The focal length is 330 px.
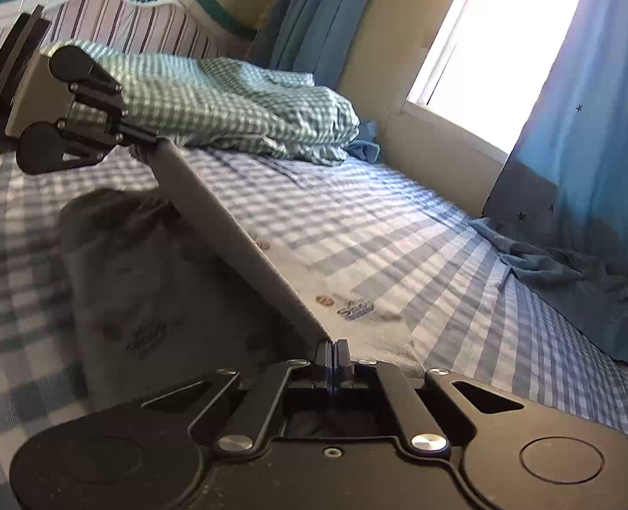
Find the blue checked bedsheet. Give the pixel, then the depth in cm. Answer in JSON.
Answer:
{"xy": [373, 230], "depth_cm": 61.2}

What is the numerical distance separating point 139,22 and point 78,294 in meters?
1.219

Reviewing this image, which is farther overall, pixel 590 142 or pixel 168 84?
pixel 590 142

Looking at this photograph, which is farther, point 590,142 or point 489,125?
point 489,125

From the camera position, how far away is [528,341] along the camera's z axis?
46.1 cm

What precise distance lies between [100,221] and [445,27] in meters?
1.385

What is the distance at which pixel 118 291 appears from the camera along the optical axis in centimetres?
25.8

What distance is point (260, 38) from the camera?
1.325 m

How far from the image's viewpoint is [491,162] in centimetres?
105.8

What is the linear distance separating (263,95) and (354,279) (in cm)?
62.5

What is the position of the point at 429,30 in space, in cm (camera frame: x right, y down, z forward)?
(45.0, -92.0, 105.2)

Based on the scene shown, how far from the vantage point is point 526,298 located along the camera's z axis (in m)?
0.631

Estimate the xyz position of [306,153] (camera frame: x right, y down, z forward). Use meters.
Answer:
(-0.022, -0.270, 0.847)

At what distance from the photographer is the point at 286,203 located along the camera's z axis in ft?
1.889

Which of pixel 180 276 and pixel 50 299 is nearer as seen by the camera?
pixel 50 299

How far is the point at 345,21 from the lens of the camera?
3.790 feet

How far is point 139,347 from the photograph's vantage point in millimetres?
224

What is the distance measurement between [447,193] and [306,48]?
33.47 inches
